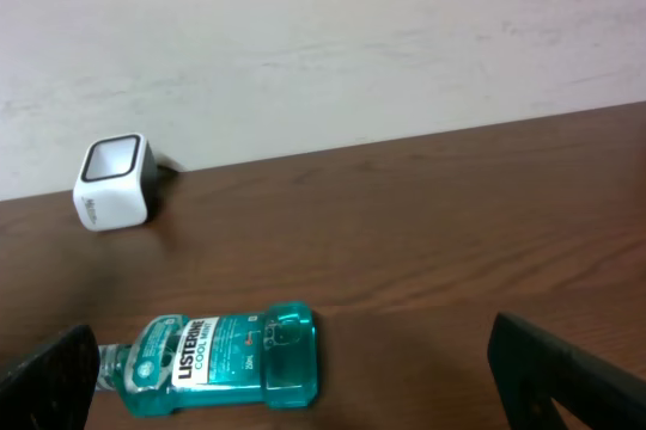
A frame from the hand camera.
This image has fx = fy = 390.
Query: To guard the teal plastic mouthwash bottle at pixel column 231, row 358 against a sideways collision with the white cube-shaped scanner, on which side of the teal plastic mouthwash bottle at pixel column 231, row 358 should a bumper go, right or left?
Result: left
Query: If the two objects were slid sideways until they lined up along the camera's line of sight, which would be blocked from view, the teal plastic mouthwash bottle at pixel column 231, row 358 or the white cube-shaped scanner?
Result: the white cube-shaped scanner
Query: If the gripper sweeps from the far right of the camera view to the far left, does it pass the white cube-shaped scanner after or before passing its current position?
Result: after
